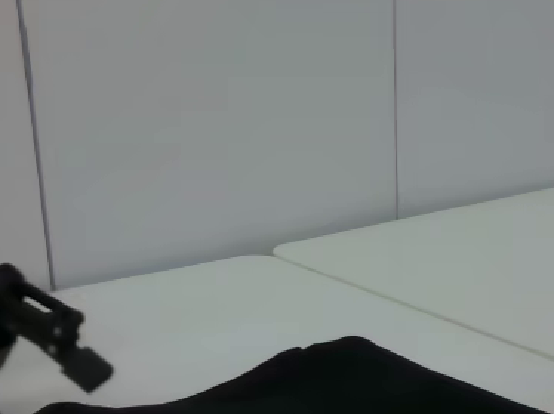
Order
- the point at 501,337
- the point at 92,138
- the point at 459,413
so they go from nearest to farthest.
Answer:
the point at 459,413 → the point at 501,337 → the point at 92,138

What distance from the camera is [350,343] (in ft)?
1.955

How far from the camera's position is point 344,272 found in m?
0.785

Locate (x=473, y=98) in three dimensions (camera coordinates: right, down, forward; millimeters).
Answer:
(219, -122, 1005)

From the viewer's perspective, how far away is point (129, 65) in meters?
0.783

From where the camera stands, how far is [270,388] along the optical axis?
534 millimetres

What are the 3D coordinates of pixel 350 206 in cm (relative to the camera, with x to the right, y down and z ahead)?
(7.8, -0.1, 94.6)

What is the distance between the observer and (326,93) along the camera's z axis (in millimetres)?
900

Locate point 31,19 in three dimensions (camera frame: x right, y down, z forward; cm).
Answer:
(-19.8, -15.2, 73.3)

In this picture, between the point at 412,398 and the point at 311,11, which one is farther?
the point at 311,11

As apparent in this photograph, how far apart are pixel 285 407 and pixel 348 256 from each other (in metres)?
0.344

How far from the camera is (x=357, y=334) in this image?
63.0 cm

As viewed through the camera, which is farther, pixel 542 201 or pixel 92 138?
pixel 542 201

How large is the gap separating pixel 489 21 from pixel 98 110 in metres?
0.461

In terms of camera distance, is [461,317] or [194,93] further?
[194,93]

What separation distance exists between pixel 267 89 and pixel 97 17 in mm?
181

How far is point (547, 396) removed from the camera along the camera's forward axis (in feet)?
1.689

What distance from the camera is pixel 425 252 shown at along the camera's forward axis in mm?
838

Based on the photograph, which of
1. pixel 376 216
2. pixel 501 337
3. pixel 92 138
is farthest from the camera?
pixel 376 216

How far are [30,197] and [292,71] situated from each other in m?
0.279

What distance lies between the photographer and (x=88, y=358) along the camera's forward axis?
0.463m

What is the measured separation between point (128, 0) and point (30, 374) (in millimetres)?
341

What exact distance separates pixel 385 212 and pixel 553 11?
1.026 ft
